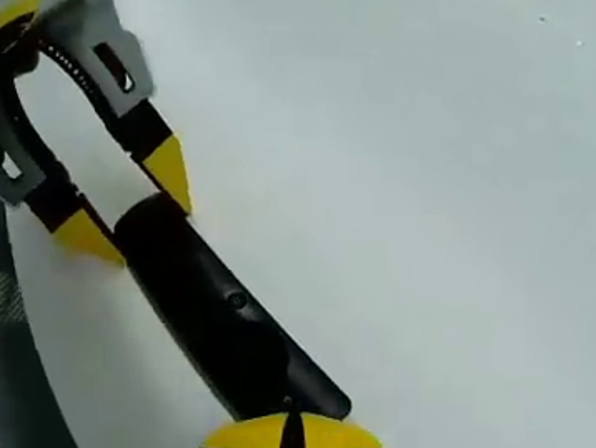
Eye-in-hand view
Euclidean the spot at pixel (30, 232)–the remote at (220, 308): 168 millimetres.
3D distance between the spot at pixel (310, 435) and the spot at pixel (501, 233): 147 millimetres.
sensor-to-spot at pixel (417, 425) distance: 125 millimetres.
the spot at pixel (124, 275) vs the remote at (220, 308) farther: The spot at pixel (124, 275).
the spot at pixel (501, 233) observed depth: 169 millimetres.
